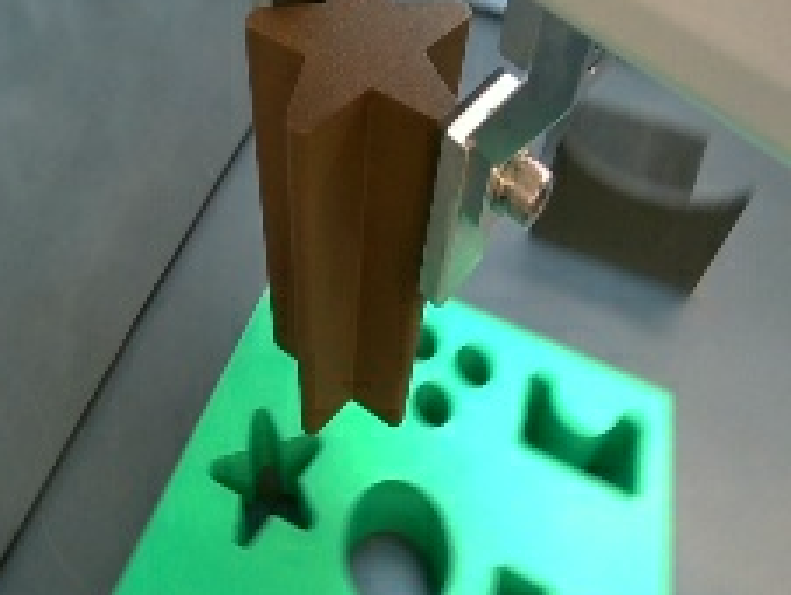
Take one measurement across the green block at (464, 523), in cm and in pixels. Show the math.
Actual size ≈ 24.9 cm
Edges: (152, 523), (670, 523)
Size in pixels = 670 - 152 = 518 px
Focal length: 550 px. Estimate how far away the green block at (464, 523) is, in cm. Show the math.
Distance from the camera = focal length * actual size / size in pixels = 550 * 24.9 / 518 = 26.4 cm
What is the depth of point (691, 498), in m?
0.323
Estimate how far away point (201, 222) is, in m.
0.422
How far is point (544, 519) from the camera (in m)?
0.263
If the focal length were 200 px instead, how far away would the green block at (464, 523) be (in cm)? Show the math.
Distance from the camera = focal length * actual size / size in pixels = 200 * 24.9 / 518 = 9.6 cm
